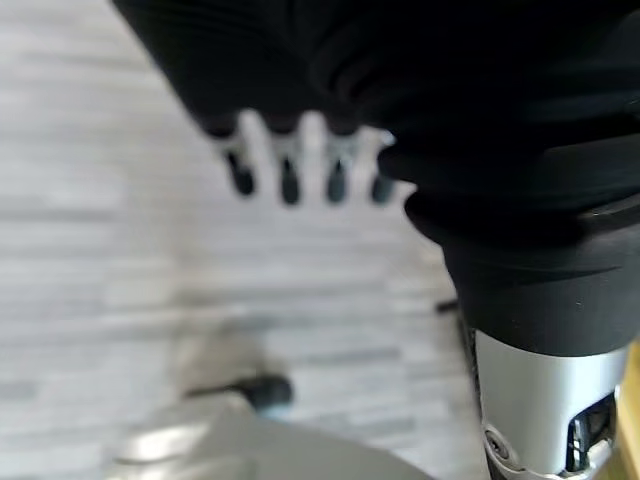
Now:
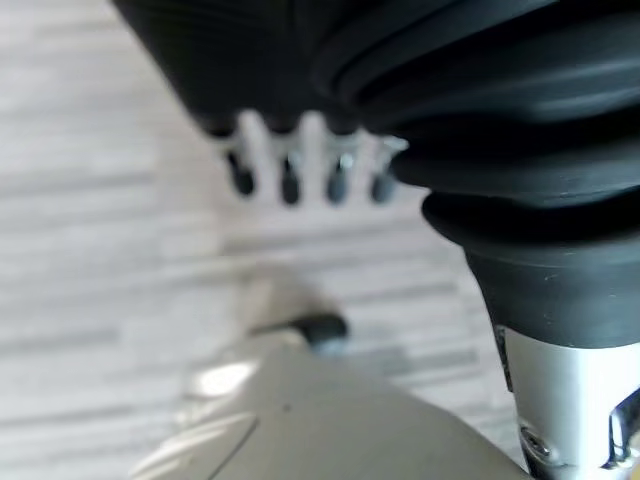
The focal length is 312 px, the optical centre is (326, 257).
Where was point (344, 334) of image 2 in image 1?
[289, 399]
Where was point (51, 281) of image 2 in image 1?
out of view
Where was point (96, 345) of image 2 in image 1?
[11, 396]
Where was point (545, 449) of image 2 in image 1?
on the gripper
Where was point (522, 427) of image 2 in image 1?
on the gripper
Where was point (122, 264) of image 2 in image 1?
[57, 307]
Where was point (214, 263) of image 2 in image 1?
[161, 314]
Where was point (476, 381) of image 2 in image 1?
[414, 453]
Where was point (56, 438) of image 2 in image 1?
out of view
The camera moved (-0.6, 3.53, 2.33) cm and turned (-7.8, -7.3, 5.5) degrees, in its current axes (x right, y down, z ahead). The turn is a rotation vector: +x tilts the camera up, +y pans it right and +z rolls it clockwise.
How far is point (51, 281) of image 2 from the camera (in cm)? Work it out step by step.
Match in image 1: out of view, so can't triangulate
Depth ≈ 56.1 cm
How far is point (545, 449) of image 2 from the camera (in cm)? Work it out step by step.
Match in image 1: it moves with the camera, so can't triangulate
Depth ≈ 11.4 cm
